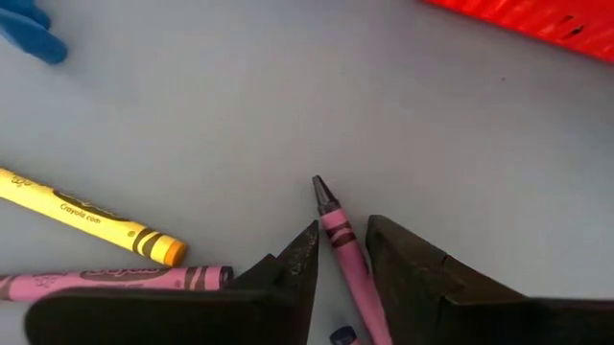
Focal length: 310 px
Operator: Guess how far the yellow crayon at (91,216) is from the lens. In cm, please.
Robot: approximately 9.7 centimeters
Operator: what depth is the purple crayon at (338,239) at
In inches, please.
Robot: approximately 3.9 inches
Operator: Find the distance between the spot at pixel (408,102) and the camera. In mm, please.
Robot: approximately 109 millimeters
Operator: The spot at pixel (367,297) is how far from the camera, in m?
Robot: approximately 0.098 meters
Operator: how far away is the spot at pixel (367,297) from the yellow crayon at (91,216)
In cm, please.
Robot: approximately 9.1 centimeters
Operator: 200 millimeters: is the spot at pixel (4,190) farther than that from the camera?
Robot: no
